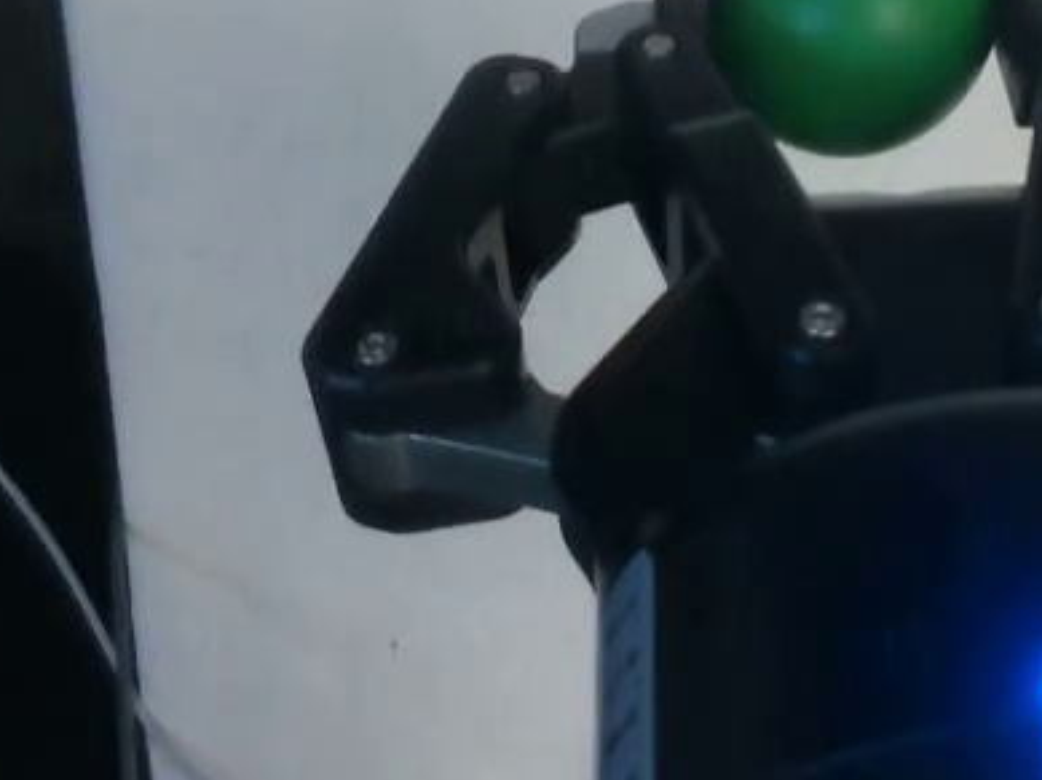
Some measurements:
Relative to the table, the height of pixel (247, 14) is 0.0 cm.
